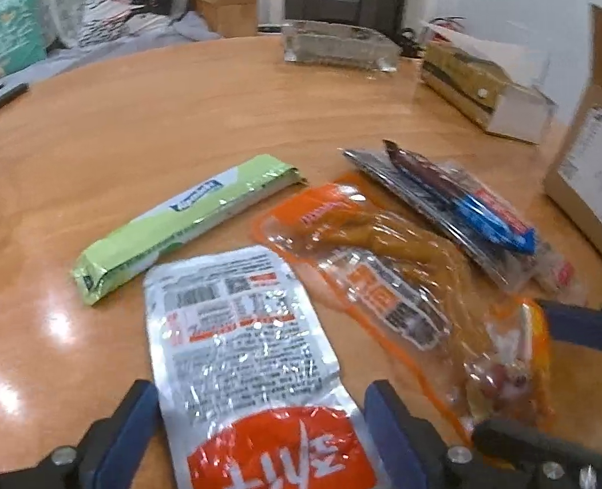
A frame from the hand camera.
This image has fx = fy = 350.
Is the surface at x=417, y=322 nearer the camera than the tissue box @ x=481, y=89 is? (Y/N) Y
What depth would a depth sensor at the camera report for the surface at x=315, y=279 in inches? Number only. 6.4
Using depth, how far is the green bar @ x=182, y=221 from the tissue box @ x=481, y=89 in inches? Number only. 13.2
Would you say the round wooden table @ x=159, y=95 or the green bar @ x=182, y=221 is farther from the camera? round wooden table
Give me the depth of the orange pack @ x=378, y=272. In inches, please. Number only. 6.3
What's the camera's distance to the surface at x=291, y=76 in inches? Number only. 14.9
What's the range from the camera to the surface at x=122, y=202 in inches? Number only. 7.6
